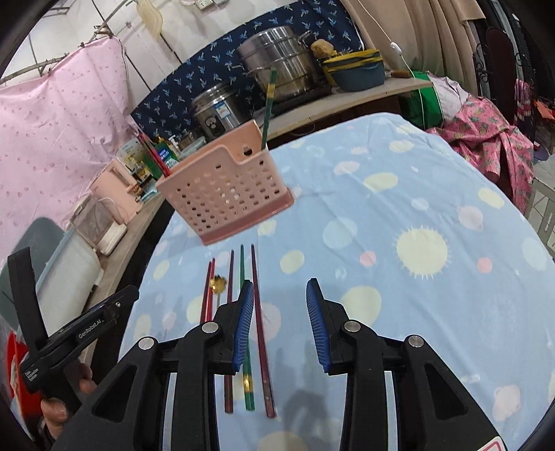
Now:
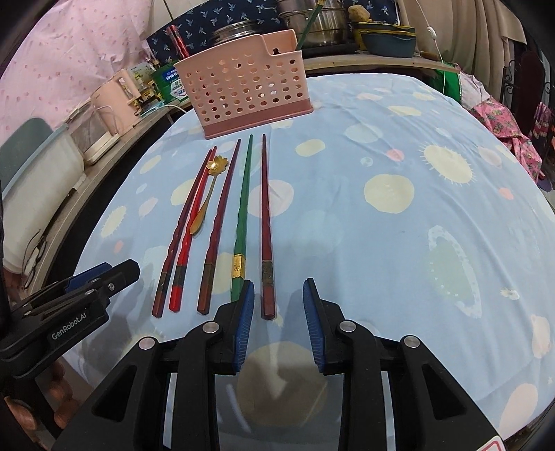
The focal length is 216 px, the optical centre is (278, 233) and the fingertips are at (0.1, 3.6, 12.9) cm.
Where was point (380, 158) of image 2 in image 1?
[353, 267]
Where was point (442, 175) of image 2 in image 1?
[412, 273]
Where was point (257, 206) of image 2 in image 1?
[254, 330]
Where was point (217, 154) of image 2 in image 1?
[216, 270]
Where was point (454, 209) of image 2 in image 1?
[421, 312]
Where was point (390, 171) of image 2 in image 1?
[361, 281]
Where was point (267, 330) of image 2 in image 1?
[272, 423]
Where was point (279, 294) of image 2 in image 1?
[277, 401]
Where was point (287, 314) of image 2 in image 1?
[285, 414]
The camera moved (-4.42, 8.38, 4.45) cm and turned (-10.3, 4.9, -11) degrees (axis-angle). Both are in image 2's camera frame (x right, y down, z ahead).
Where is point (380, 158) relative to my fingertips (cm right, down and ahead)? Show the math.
In image 1: (353, 267)
Lens distortion: too large to triangulate
Depth by eye ≈ 19.0 cm
Right of the camera ≈ 10.1 cm
Down from the camera ≈ -7.5 cm
From the fingertips = (right, down, depth) - fingertips = (10.1, -7.5, 19.0) - (0.1, 3.6, 12.9) = (10.0, -11.1, 6.1) cm
Between the fingers? no
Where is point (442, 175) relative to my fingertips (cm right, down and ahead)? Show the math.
In image 1: (412, 273)
Lens distortion: too large to triangulate
Depth by eye ≈ 15.7 cm
Right of the camera ≈ 15.7 cm
Down from the camera ≈ -5.5 cm
From the fingertips = (right, down, depth) - fingertips = (15.7, -5.5, 15.7) - (0.1, 3.6, 12.9) = (15.6, -9.1, 2.8) cm
Between the fingers? no
